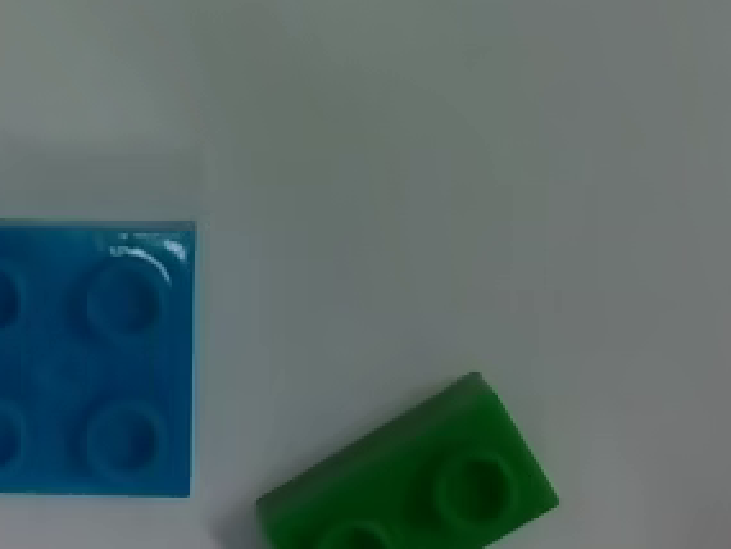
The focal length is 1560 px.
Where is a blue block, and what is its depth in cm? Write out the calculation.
Pixel: (60, 363)
Edges: (56, 493), (61, 221)
Span in pixels = sqrt((61 - 56)^2 + (493 - 221)^2) = 272 px
Actual span: about 3.2 cm
Depth = focal length * actual span / span in pixels = 1560 * 3.2 / 272 = 18.4 cm
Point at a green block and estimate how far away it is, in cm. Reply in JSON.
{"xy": [406, 534], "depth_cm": 17.9}
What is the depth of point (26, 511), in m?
0.188
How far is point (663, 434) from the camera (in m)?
0.186
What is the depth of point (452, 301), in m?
0.186
